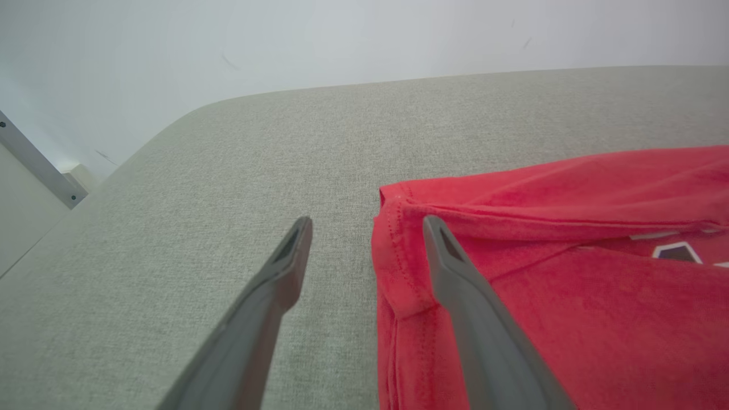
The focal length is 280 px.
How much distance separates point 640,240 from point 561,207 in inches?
1.72

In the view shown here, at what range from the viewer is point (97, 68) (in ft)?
1.872

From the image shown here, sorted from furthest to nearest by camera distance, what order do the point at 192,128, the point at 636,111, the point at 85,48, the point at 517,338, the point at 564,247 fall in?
the point at 85,48
the point at 192,128
the point at 636,111
the point at 564,247
the point at 517,338

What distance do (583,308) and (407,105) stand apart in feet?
0.798

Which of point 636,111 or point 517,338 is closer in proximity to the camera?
point 517,338

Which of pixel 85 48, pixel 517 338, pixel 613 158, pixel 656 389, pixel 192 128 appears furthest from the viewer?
pixel 85 48

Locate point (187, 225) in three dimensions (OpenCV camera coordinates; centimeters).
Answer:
(-13.4, 0.6, 20.4)

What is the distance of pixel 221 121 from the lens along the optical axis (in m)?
0.345

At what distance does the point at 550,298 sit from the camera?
0.136 meters

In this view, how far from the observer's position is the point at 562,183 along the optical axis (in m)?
0.180

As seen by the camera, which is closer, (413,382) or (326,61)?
(413,382)

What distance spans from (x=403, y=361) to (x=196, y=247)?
0.153 meters

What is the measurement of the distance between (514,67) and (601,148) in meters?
0.424

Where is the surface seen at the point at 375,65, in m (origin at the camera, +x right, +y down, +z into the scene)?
(0.019, -0.305, 0.548)

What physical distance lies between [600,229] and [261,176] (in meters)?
0.237

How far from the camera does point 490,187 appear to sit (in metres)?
0.184

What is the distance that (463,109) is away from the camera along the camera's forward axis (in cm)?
27.5

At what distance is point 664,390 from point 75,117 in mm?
1061

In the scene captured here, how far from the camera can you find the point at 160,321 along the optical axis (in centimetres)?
15.5

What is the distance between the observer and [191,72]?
0.572 meters

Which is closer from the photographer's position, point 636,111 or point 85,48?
point 636,111

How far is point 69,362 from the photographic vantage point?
144mm

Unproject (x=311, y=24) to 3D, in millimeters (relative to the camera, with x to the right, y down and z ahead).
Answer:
(-102, -363, 508)
